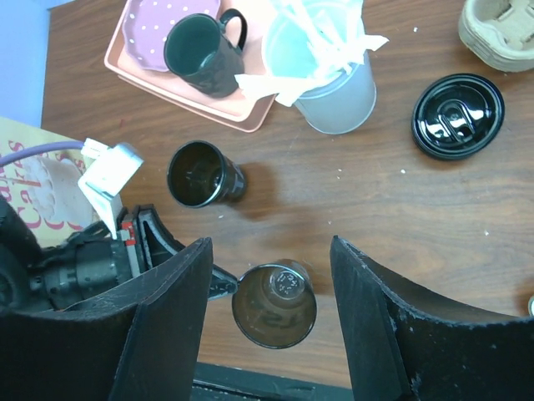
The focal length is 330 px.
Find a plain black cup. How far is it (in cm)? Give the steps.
Position in the image: (203, 173)
Opposite edges: (174, 154), (225, 199)
Size in the image = √((225 − 174)² + (199 − 154)²) = 68 px
Real size ≈ 9.2 cm
Depth = focal length × real size ÷ size in the image = 330 × 9.2 ÷ 68 = 44.6 cm
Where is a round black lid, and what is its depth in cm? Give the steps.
Position in the image: (457, 115)
Opposite edges: (458, 73), (458, 159)
Size in the image = 159 − 73 = 86 px
Real size ≈ 9.5 cm
Depth = focal length × real size ÷ size in the image = 330 × 9.5 ÷ 86 = 36.5 cm
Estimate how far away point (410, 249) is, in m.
0.417
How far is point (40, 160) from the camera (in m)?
0.482
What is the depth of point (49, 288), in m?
0.266
